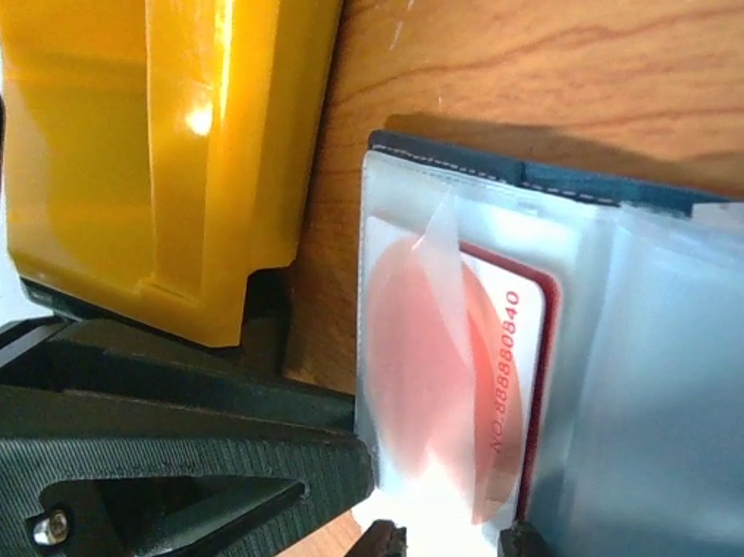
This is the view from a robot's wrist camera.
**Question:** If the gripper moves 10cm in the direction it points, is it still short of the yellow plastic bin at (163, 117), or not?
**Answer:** no

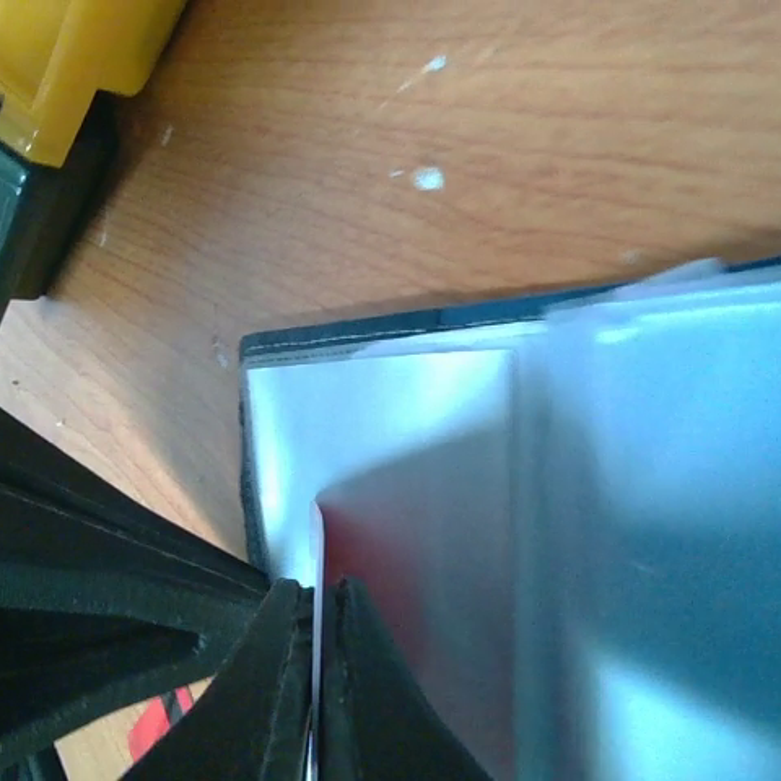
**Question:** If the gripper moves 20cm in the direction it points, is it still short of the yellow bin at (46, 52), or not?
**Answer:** no

